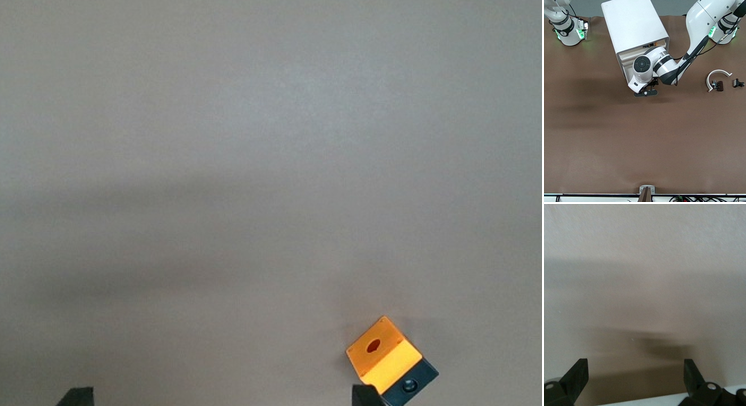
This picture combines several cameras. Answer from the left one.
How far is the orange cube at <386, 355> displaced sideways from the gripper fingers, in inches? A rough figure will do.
7in right.
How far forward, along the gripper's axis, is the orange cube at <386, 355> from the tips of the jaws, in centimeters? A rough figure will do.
Approximately 33cm.
